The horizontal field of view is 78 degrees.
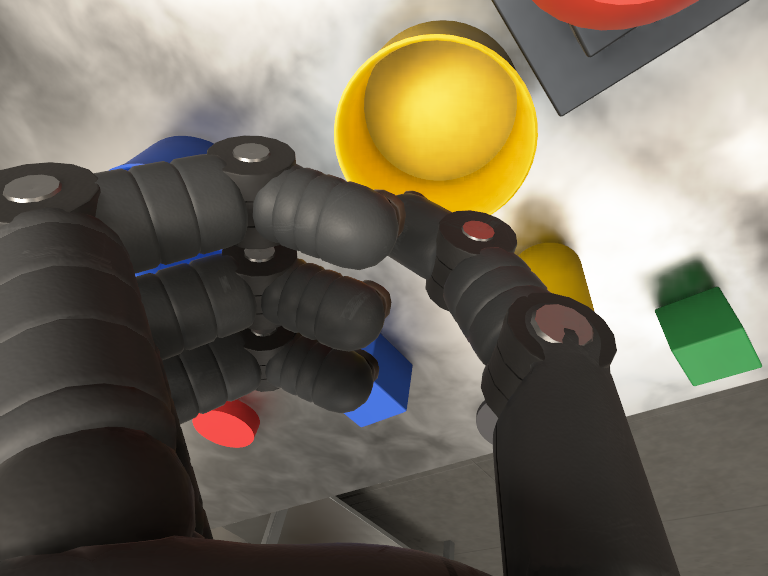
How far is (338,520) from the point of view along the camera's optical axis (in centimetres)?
230.3

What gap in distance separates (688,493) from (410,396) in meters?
2.149

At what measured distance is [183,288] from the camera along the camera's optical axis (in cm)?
9.2

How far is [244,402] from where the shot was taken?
0.595m

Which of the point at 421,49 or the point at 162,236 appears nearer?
the point at 162,236

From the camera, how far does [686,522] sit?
7.289ft

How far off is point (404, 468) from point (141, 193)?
62.3 centimetres

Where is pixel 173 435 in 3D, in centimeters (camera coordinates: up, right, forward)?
(-1.6, -2.3, 5.3)

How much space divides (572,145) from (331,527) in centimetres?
244.3

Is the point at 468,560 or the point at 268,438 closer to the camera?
the point at 268,438

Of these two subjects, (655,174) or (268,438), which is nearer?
(655,174)

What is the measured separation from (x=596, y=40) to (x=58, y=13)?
1.134ft

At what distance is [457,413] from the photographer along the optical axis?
54.4 cm

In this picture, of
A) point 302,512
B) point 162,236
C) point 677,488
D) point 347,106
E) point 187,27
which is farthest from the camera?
point 302,512

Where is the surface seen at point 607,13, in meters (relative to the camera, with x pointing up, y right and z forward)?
(0.091, 0.074, 0.158)

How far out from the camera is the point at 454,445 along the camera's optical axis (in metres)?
0.586

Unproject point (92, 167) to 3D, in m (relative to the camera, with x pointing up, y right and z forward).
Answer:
(0.102, -0.247, 0.403)

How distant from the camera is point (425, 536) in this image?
273.5 cm

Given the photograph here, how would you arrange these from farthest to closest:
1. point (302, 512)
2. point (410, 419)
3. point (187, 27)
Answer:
point (302, 512) → point (410, 419) → point (187, 27)

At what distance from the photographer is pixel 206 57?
0.329 m

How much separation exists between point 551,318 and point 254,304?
6.0 cm

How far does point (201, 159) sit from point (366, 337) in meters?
0.046

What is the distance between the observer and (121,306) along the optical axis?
0.058 meters
